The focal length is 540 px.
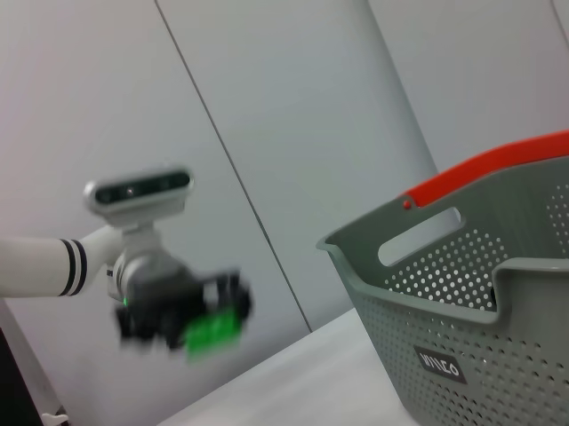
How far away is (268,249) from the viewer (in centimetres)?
88.8

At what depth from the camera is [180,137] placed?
0.840m

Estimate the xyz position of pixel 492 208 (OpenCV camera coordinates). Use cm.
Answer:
(22.5, -0.8, 60.4)

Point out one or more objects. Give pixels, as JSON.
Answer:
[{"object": "green block", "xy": [212, 331]}]

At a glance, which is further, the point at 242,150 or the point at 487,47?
the point at 242,150

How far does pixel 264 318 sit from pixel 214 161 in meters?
0.271

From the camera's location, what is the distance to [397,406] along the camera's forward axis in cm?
55.5

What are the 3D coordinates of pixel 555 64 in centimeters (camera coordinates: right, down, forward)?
(29.4, -16.8, 60.4)

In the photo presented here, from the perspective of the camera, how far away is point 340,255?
1.545 feet

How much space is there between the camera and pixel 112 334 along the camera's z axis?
81.9 centimetres

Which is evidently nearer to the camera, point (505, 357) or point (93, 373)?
point (505, 357)

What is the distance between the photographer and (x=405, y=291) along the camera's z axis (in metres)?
0.583

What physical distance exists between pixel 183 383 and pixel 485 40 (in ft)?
2.170

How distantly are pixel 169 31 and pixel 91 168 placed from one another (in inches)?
9.43

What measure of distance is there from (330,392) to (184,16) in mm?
590

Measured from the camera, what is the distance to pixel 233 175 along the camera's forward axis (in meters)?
0.866

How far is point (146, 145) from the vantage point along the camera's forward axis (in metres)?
0.826

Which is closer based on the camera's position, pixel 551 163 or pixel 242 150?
pixel 551 163
